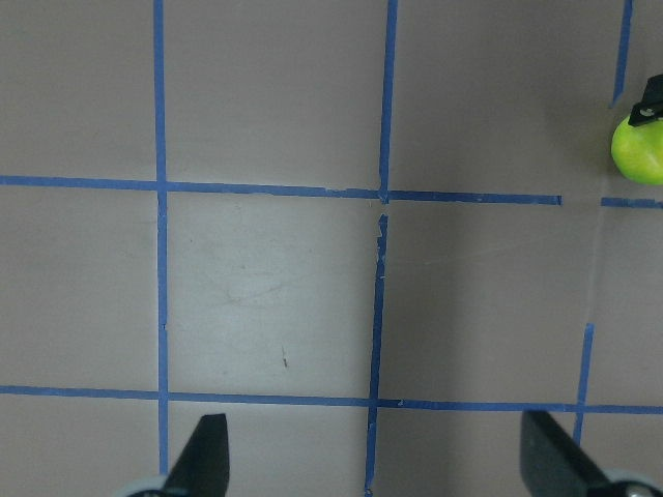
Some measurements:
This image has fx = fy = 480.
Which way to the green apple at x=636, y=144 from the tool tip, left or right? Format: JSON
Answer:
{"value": "right"}
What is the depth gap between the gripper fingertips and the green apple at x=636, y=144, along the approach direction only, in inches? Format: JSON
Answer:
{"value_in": 12.5}
